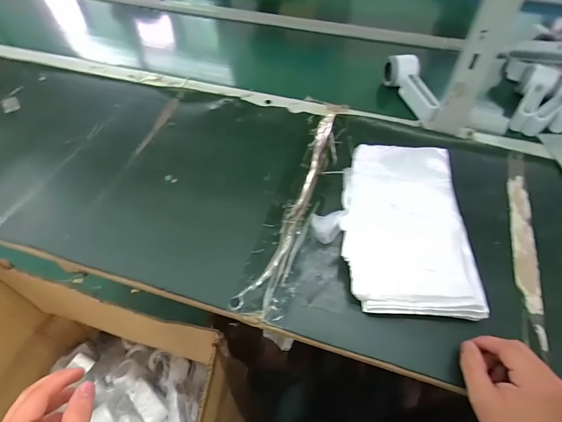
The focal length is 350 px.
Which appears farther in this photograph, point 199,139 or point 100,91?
point 100,91

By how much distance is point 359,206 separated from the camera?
0.480m

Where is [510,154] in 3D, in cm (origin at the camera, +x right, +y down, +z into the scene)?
(37.5, -9.3, 57.1)

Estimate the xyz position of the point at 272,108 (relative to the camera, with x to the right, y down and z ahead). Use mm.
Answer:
(-16, -193, 662)

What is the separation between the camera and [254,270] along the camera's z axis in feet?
1.526

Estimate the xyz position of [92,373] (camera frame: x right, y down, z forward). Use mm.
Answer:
(-401, 344, 742)

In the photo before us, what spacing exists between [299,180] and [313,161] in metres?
0.042

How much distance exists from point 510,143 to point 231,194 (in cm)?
49.7

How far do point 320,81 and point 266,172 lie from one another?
1663mm

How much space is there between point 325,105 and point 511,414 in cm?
53.4

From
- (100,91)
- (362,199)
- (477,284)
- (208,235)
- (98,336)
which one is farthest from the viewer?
(98,336)

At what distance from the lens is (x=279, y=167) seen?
1.912 feet

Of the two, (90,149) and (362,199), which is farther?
(90,149)

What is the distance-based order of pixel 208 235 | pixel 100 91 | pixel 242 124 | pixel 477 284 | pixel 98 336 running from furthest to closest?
1. pixel 98 336
2. pixel 100 91
3. pixel 242 124
4. pixel 208 235
5. pixel 477 284

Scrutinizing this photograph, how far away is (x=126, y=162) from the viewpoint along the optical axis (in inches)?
22.88

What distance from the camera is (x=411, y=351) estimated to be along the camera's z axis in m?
0.402

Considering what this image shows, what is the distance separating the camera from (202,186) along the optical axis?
22.61 inches

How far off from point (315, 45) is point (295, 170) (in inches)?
64.67

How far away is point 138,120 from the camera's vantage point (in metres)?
0.647

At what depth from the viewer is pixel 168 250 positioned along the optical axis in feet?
1.819

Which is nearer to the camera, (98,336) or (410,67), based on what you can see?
(410,67)

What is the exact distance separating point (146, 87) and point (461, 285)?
66.3 centimetres

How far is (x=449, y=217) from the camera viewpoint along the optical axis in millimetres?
466
